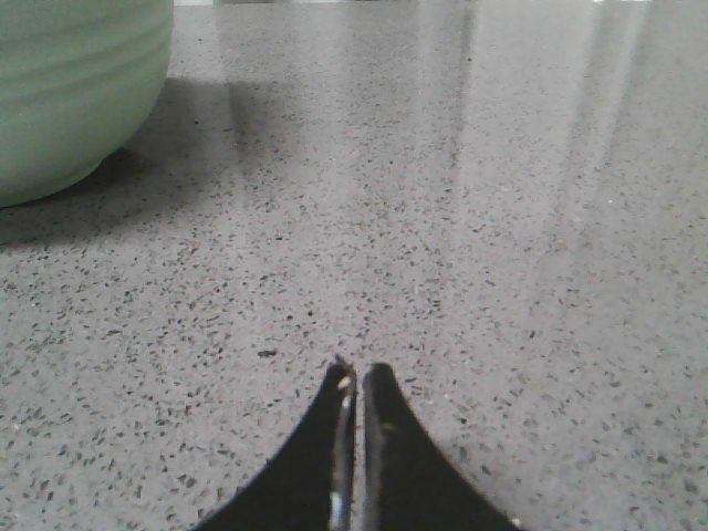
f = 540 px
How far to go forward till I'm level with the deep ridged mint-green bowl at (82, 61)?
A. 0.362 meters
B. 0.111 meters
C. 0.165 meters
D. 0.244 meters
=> B. 0.111 meters
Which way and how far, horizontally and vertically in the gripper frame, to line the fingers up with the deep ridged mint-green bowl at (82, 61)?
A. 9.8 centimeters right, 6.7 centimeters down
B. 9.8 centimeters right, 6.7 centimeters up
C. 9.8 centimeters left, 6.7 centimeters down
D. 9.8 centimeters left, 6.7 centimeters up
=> D. 9.8 centimeters left, 6.7 centimeters up
